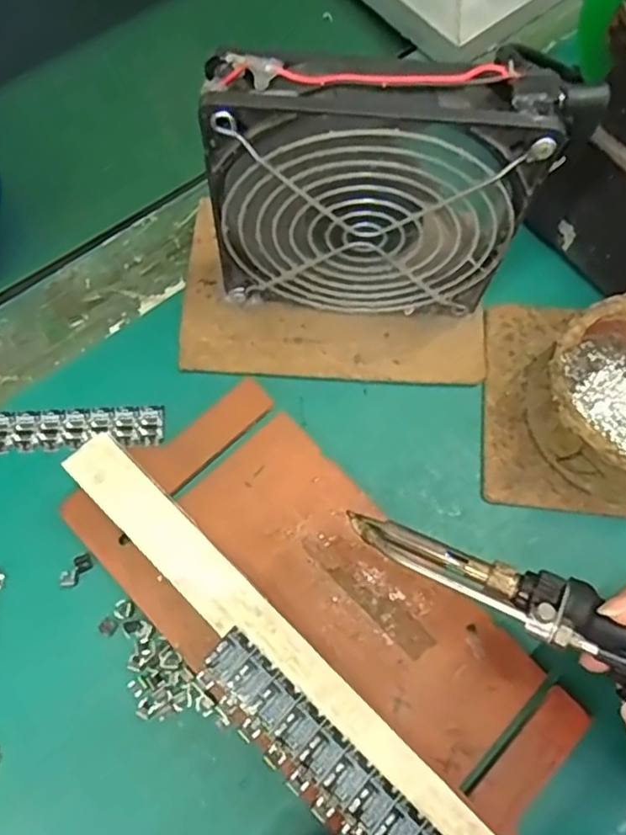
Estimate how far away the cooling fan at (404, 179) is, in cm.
26.5
